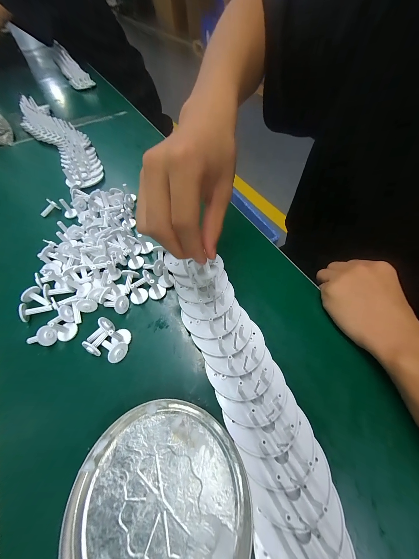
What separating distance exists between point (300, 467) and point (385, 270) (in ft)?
0.628

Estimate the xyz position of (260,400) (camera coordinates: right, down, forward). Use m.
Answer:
(0.044, 0.105, 0.170)

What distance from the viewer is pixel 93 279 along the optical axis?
234mm

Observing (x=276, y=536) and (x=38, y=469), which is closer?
(x=276, y=536)

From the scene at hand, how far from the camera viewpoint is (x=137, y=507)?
14.4 centimetres

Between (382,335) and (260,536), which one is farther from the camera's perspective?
(382,335)

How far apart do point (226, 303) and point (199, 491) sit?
0.153 metres

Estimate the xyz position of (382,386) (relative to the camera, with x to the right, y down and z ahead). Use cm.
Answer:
(15.4, 9.5, 17.5)

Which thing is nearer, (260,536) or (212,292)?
(260,536)

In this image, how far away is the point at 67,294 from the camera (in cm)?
23.2

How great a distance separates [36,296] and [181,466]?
0.751 ft

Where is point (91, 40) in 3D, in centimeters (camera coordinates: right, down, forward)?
(-45.6, -91.9, 75.4)

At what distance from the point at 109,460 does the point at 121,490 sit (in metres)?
0.021

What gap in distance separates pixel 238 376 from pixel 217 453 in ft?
0.196

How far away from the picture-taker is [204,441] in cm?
16.3

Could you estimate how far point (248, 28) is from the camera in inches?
8.26

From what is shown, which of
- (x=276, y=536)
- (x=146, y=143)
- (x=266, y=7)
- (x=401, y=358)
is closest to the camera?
(x=276, y=536)

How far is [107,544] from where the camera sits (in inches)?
5.30

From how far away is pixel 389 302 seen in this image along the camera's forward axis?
0.586ft

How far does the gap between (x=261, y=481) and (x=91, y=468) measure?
0.128 m

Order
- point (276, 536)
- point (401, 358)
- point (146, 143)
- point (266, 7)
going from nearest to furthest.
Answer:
1. point (276, 536)
2. point (401, 358)
3. point (266, 7)
4. point (146, 143)

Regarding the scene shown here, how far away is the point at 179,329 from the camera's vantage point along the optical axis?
213 mm

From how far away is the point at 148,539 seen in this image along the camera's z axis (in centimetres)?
13.7
